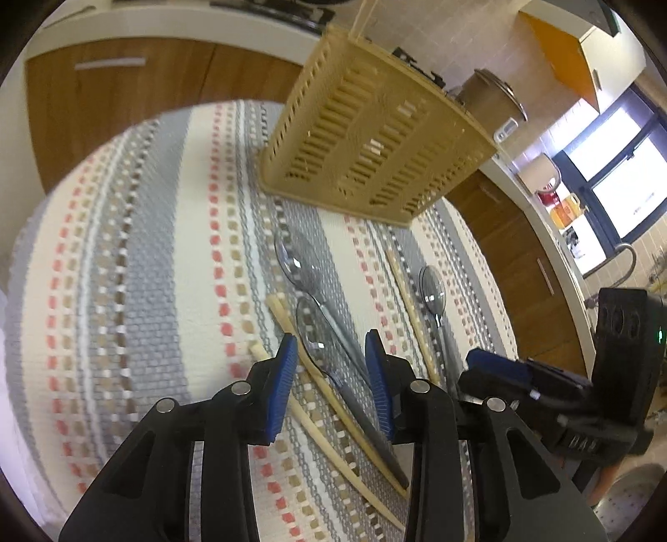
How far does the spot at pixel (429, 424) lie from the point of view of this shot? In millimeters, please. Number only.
61
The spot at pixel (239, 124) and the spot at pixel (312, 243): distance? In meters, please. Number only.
0.166
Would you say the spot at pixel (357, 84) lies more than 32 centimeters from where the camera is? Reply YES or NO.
NO
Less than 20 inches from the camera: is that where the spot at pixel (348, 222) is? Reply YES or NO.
YES
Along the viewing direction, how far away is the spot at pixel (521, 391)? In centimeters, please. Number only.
11.1
